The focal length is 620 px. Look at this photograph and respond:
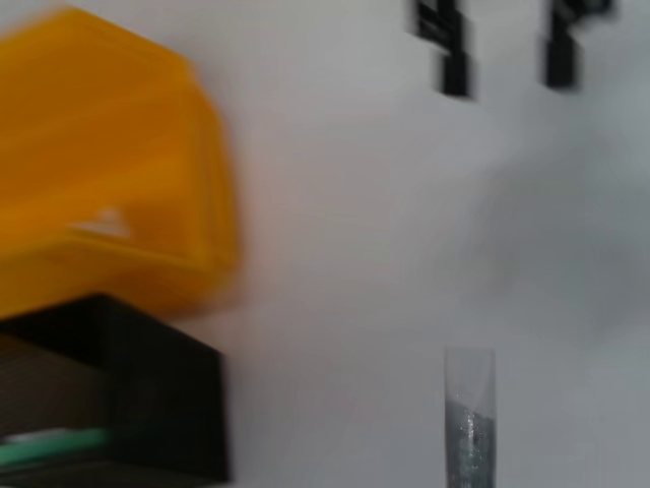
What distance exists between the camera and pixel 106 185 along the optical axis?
0.440 m

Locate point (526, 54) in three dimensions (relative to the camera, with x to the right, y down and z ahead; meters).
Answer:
(0.122, -0.112, 0.365)

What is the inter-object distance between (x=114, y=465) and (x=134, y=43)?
22.9cm

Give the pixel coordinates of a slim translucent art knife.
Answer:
(470, 427)

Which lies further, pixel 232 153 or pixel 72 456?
pixel 232 153

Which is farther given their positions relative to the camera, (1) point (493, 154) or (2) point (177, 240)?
(2) point (177, 240)

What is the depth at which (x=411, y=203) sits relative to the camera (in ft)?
1.174

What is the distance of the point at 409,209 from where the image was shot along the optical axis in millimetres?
357

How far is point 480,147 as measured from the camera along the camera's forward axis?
1.162 ft

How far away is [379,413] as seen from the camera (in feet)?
1.053

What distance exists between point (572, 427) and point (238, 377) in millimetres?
177

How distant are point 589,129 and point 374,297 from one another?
147 mm

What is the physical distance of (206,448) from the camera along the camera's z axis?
31.4cm

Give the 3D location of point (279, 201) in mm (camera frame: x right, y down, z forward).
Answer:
(-24, -28, 391)

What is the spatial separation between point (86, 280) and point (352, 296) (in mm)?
142

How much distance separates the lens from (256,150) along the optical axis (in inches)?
16.18

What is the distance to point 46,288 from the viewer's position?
0.320m

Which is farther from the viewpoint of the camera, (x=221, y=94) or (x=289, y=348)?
(x=221, y=94)
